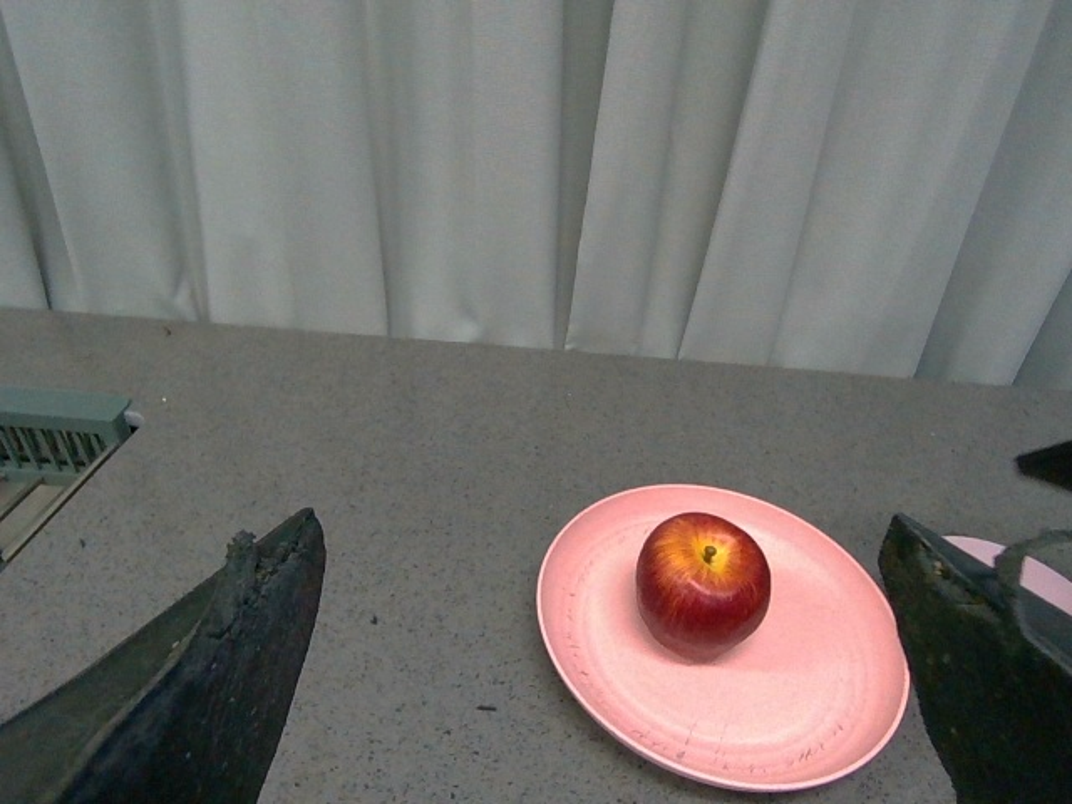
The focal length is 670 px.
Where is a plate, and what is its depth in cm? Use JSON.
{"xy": [737, 712], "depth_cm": 38.2}
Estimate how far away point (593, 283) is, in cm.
70.8
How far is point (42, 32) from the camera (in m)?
0.61
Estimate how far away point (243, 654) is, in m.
0.08
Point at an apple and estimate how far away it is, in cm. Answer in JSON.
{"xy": [704, 583], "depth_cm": 37.9}
